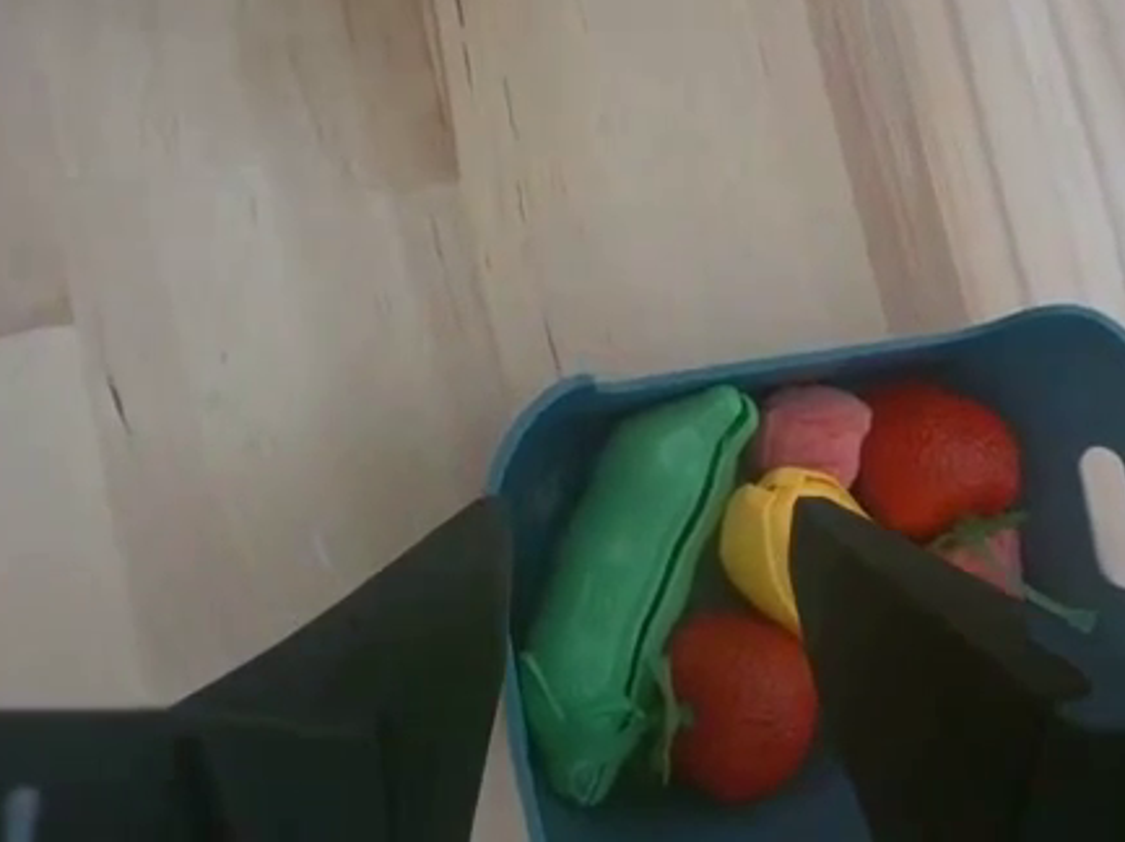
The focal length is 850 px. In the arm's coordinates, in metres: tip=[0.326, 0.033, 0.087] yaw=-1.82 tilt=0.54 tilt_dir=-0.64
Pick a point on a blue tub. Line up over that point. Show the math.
Blue tub: pixel (1053, 365)
Spot straight below the gripper: (545, 510)
Error right in the picture ≈ 0.114 m
Error up in the picture ≈ 0.033 m
Picture right, in the arm's axes = (cos(yaw), sin(yaw)) = (cos(-1.82), sin(-1.82)) = (-0.247, -0.969)
Picture up, in the arm's axes = (-sin(yaw), cos(yaw)) = (0.969, -0.247)
Move = error right · picture right + error up · picture up = 0.114 · (-0.247, -0.969) + 0.033 · (0.969, -0.247) = (0.004, -0.119) m
Target = tip + move = (0.326, 0.033) + (0.004, -0.119) = (0.330, -0.086) m
Distance to move = √(0.004² + (-0.119)²) = 0.119 m
Lined up already (within 0.02 m)? 0.119 ≥ 0.02, so no
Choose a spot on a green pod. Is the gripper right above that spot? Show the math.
Green pod: pixel (661, 479)
Spot straight below the gripper: (545, 510)
Error right in the picture ≈ 0.021 m
Error up in the picture ≈ 0.006 m
Picture right, in the arm's axes = (cos(yaw), sin(yaw)) = (cos(-1.82), sin(-1.82)) = (-0.247, -0.969)
Picture up, in the arm's axes = (-sin(yaw), cos(yaw)) = (0.969, -0.247)
Move = error right · picture right + error up · picture up = 0.021 · (-0.247, -0.969) + 0.006 · (0.969, -0.247) = (0.001, -0.022) m
Target = tip + move = (0.326, 0.033) + (0.001, -0.022) = (0.327, 0.011) m
Distance to move = √(0.001² + (-0.022)²) = 0.022 m
Lined up (within 0.02 m)? 0.022 ≥ 0.02, so no
